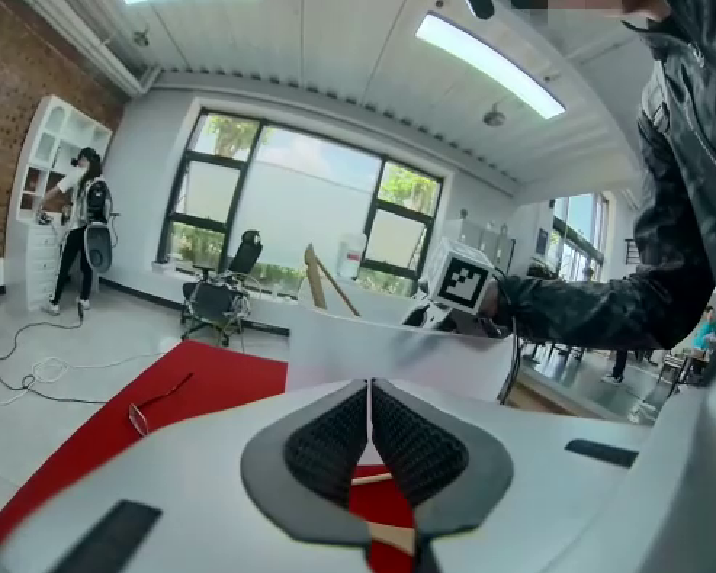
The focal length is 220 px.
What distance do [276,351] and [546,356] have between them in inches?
161.82

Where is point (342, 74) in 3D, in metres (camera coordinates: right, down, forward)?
(-0.197, -2.192, 1.701)

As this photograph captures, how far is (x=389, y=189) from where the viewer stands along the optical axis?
113.52 inches

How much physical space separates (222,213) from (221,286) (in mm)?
1706

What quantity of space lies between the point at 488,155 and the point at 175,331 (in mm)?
4336

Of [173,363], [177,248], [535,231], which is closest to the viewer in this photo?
[173,363]

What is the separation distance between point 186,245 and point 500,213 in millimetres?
4618

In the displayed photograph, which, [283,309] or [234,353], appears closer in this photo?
[234,353]

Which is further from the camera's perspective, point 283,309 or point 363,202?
point 363,202

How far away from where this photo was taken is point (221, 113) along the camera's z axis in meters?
2.242

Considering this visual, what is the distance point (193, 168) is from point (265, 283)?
187.0 centimetres

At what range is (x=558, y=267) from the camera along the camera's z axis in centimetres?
372.2

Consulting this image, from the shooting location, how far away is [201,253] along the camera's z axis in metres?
2.591

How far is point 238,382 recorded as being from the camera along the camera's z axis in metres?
0.418

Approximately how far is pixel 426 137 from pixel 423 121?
0.257 meters

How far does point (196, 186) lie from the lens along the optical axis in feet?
7.912

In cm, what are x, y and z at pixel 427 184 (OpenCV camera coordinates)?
(103.2, -150.8, 296.3)

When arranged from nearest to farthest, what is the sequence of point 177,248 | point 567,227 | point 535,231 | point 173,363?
point 173,363 < point 177,248 < point 535,231 < point 567,227

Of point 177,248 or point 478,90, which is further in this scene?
point 177,248

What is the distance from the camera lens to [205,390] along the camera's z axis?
354 mm

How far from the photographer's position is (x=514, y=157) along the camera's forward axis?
7.309 ft

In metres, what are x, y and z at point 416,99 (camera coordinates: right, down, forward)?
(0.606, -2.005, 1.833)

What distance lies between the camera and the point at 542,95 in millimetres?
911
